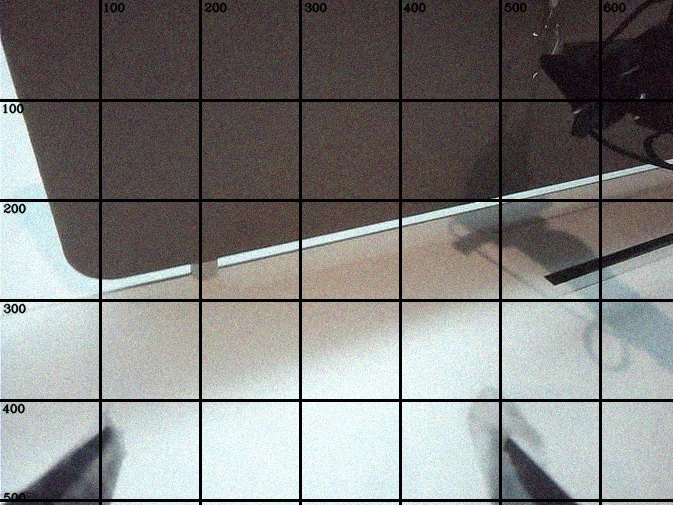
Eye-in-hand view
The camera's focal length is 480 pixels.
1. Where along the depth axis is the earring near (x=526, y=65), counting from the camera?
44.2 centimetres
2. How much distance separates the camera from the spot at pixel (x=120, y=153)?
31.0 centimetres
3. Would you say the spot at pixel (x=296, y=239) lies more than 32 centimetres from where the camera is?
yes
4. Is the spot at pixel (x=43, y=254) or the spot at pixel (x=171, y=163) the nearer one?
the spot at pixel (x=171, y=163)
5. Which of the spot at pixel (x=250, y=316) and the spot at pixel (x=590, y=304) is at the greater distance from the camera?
the spot at pixel (x=590, y=304)
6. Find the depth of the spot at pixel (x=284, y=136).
36.2 centimetres
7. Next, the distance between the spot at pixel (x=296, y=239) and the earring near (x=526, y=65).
26.6 centimetres
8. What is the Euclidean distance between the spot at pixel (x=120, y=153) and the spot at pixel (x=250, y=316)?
16.4 centimetres
